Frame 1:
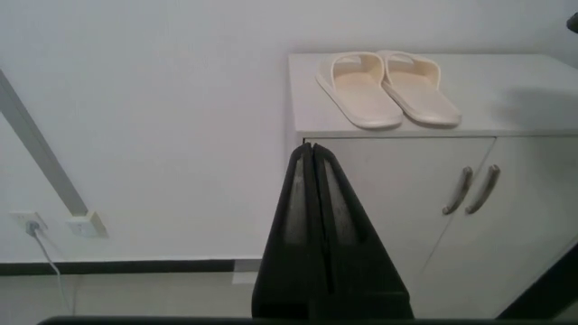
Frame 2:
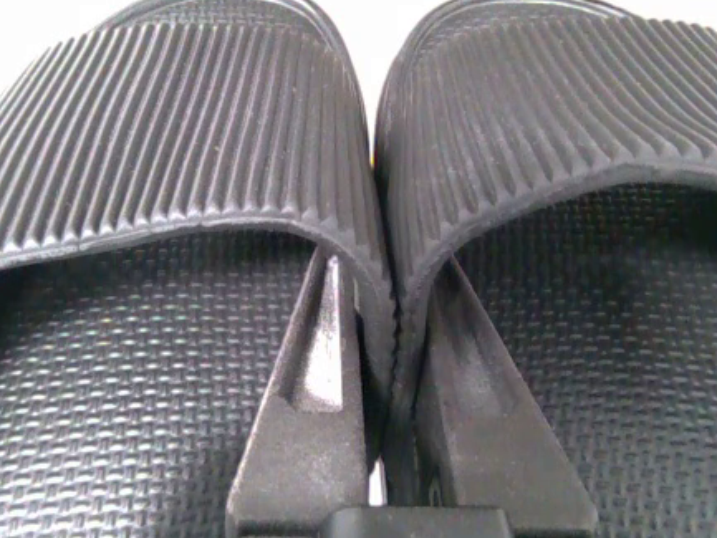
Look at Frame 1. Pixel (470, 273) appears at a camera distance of 50.8 cm.
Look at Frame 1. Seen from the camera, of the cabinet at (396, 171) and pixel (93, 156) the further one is pixel (93, 156).
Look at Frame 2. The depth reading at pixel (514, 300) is 12.6 cm.
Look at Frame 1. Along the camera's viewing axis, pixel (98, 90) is 51.2 cm out.
